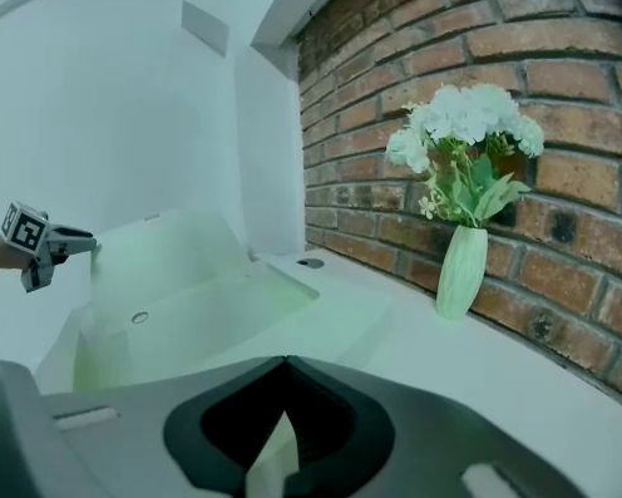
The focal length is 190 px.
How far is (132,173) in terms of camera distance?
1.391 ft

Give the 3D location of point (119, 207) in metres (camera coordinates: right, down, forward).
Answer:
(-0.598, -0.148, 0.420)

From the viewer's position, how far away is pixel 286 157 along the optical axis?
550 mm

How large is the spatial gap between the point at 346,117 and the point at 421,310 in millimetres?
411

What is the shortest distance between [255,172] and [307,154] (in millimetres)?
164

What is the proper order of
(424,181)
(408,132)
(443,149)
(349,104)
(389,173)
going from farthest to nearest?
(349,104) > (389,173) > (424,181) > (408,132) > (443,149)

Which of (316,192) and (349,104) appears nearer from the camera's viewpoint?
(349,104)

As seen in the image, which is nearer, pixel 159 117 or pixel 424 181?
pixel 424 181

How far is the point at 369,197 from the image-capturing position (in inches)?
14.99

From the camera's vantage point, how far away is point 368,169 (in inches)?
14.55

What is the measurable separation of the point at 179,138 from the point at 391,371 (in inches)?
30.05

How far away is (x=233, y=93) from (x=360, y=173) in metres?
0.44

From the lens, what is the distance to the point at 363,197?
1.295 ft

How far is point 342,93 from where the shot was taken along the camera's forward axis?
0.37 m

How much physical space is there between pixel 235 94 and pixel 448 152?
562 mm

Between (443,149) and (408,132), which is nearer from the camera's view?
(443,149)

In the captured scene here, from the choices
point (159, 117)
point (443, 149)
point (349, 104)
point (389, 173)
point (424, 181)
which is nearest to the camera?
point (443, 149)

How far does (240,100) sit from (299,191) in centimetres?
32.5

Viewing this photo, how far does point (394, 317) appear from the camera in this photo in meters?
0.24

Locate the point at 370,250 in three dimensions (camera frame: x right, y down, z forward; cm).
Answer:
(12.7, 0.2, 40.1)

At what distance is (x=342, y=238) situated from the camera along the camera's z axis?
473mm

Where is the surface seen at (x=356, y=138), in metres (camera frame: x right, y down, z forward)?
(0.101, -0.235, 0.377)

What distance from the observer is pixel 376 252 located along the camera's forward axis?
1.269 ft
